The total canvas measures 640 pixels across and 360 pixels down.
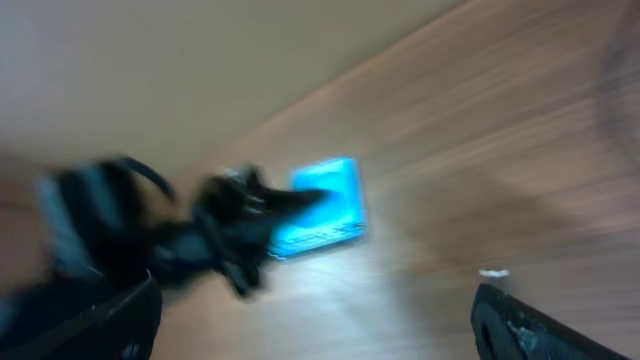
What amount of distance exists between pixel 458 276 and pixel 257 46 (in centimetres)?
46.9

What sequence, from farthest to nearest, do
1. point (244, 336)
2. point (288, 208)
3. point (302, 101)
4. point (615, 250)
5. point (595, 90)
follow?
1. point (302, 101)
2. point (244, 336)
3. point (595, 90)
4. point (615, 250)
5. point (288, 208)

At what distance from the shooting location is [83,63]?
53.5cm

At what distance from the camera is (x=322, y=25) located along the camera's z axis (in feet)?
1.740

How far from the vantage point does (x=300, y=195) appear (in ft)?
0.915

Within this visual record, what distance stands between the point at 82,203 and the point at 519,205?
1.479ft

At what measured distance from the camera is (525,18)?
0.453 meters

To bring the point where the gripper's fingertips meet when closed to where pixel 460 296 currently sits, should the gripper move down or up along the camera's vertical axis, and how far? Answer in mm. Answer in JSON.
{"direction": "down", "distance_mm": 110}

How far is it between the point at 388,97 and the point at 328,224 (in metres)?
0.365

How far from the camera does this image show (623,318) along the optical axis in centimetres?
31.1

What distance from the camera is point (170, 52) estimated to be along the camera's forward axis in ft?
1.768

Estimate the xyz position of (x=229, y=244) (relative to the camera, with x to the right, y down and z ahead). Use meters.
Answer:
(-0.068, 0.051, 0.254)

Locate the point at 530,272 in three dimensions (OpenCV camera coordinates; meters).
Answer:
(0.242, 0.106, 0.364)

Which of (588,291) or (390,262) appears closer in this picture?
(588,291)

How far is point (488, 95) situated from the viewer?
0.452 metres

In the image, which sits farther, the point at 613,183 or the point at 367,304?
the point at 367,304

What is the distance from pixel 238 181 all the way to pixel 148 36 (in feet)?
1.189

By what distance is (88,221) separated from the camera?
0.249 meters

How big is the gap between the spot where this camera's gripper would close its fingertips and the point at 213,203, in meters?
0.187

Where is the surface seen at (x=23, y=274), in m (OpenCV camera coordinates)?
(-0.690, 0.224, 0.757)

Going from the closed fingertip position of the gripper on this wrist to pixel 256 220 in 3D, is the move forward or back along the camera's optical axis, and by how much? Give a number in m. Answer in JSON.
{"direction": "forward", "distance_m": 0.160}

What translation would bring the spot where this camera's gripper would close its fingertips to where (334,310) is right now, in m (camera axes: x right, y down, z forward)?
(0.027, 0.166, 0.400)

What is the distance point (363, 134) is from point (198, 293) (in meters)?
0.488

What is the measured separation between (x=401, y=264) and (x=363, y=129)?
0.776 feet

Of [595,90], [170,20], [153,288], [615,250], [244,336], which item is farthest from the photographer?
[244,336]

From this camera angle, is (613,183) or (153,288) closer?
(153,288)

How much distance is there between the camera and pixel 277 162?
672mm
